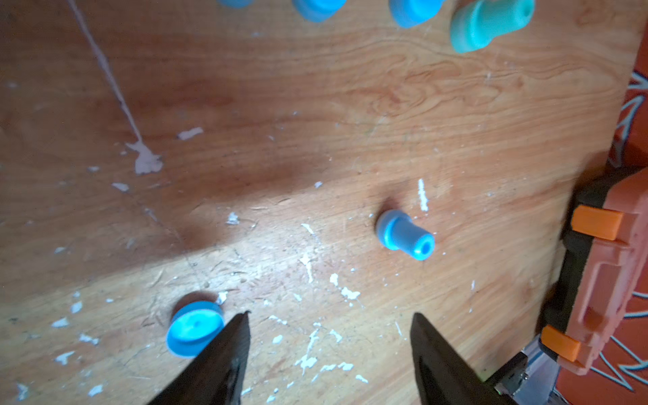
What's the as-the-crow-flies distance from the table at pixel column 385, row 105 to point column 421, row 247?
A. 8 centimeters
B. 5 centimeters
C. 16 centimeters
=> A. 8 centimeters
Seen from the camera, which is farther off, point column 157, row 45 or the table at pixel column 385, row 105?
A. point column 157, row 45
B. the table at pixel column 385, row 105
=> B. the table at pixel column 385, row 105
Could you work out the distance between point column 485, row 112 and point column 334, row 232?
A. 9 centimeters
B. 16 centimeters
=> B. 16 centimeters
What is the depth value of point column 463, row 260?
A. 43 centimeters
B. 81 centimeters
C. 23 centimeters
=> C. 23 centimeters
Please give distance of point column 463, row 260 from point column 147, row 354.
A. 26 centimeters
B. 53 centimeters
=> A. 26 centimeters
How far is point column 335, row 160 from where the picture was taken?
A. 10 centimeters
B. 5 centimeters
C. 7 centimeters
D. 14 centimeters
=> D. 14 centimeters
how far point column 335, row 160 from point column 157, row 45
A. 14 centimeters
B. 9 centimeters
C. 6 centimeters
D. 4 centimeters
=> B. 9 centimeters
